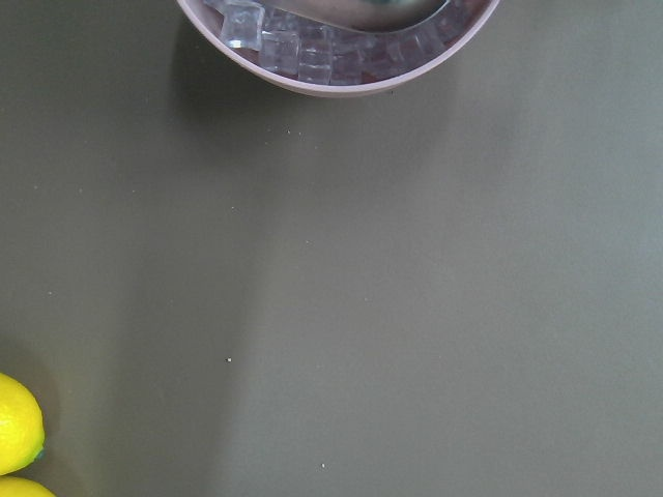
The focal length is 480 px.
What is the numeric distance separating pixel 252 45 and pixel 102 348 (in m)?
0.242

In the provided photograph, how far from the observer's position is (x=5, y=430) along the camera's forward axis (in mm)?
311

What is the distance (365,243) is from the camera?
359mm

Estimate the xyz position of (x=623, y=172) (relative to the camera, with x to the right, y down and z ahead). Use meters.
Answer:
(0.220, -0.056, 0.362)

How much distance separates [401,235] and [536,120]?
0.435 ft

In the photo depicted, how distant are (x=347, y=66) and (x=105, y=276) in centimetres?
23.0

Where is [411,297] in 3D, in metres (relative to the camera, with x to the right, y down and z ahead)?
(0.059, 0.038, 0.361)

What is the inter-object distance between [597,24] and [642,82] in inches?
2.20

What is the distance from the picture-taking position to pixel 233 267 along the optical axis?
0.357 m

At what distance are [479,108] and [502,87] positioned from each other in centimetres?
2.4

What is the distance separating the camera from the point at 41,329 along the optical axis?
354mm

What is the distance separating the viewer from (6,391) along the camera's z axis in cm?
32.3

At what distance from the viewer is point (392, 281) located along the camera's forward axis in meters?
0.360

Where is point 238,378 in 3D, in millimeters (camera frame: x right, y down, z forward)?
(-70, 99, 359)

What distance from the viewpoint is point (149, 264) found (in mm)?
355

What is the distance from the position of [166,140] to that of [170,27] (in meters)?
0.083

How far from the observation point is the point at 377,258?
36.0 cm

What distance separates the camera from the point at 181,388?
0.358 meters
